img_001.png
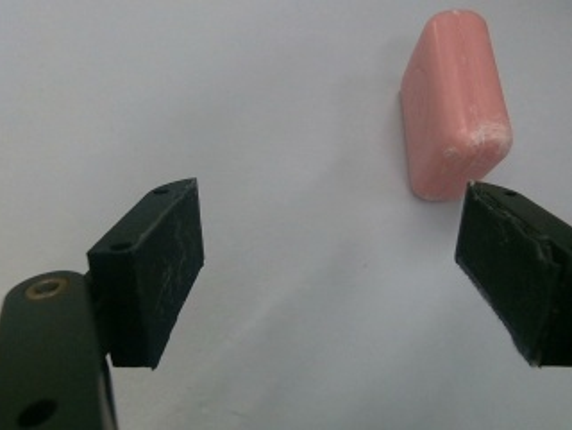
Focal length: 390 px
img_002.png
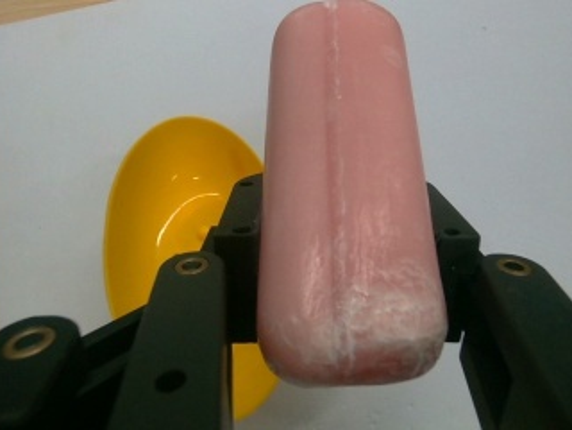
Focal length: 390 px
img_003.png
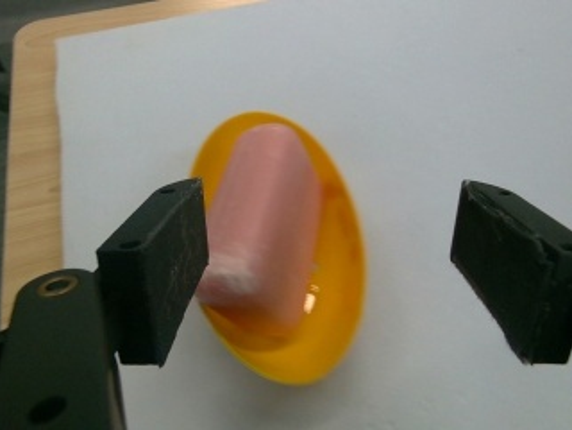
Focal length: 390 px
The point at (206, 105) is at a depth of 27.6 cm.
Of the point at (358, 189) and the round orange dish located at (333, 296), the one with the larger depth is the point at (358, 189).
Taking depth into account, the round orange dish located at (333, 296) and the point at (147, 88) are 21.1 cm apart.
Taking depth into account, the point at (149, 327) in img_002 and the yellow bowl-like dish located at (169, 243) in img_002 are 12.6 cm apart.
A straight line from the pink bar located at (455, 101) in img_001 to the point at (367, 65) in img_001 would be 8.5 cm long.
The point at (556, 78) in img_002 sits 26.7 cm from the camera.
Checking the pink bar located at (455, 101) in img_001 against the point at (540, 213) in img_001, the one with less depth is the point at (540, 213) in img_001.
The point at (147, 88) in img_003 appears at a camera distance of 28.5 cm.
